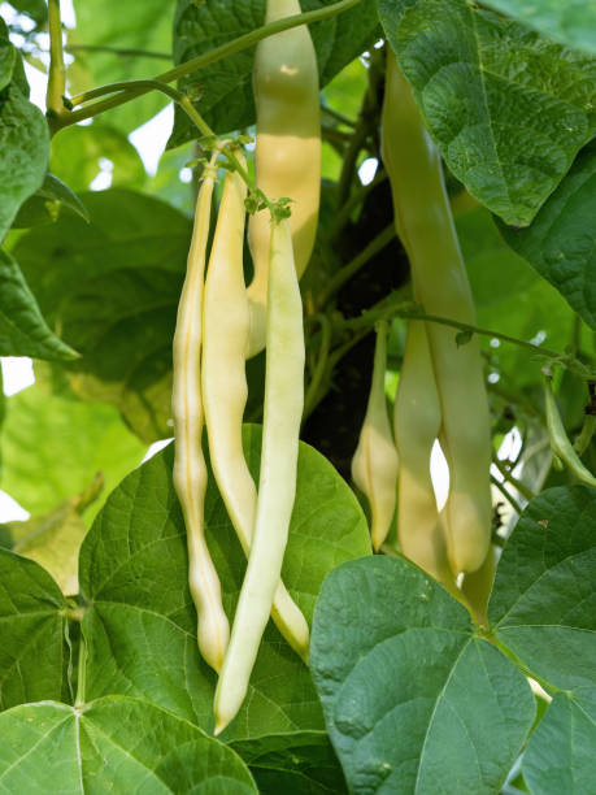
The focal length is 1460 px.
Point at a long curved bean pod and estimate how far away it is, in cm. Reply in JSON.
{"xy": [191, 437], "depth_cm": 39.1}
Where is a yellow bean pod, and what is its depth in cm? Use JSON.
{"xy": [444, 302], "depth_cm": 46.6}
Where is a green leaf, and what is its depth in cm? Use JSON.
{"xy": [162, 600], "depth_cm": 40.2}
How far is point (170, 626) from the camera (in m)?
0.399
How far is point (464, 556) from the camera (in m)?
0.443
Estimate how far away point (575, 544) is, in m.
0.410
